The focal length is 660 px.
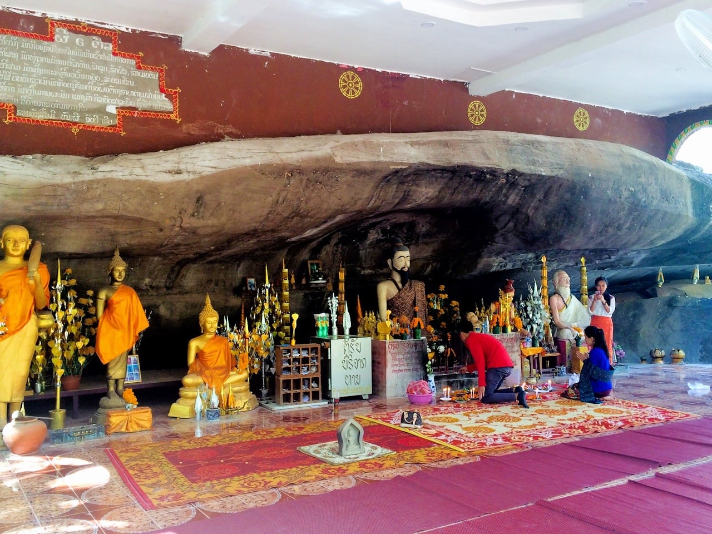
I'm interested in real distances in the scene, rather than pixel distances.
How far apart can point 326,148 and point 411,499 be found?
159 inches

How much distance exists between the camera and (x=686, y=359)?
37.4ft

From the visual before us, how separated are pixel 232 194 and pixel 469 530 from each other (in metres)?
4.28

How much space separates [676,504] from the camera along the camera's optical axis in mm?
3865

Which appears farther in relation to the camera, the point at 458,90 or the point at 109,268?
the point at 458,90

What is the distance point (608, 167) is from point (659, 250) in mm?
2791

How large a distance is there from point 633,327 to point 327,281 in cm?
624

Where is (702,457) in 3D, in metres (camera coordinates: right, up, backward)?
(2.52, -1.39, -4.83)

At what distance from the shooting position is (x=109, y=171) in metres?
6.04

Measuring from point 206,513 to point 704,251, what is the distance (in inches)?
397

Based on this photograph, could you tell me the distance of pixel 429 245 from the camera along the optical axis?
9.84 metres

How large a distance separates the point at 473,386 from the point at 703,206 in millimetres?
4835

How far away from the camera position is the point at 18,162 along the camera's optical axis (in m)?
5.65

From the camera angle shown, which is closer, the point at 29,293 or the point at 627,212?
the point at 29,293

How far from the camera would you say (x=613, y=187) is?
9.02m

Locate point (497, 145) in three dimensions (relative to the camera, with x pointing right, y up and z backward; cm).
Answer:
(171, 147, -800)

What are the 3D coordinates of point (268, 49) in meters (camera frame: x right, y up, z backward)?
(-0.96, 2.39, -7.19)

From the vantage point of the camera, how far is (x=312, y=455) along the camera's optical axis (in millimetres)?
5003

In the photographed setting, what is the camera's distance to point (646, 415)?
6387 mm

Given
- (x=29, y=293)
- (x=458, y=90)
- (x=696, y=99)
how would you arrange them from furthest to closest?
(x=696, y=99) → (x=458, y=90) → (x=29, y=293)

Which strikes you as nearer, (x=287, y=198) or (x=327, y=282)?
(x=287, y=198)

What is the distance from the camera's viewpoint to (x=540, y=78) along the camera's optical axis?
28.1ft

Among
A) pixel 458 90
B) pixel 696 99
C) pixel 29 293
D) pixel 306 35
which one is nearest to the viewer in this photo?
pixel 29 293
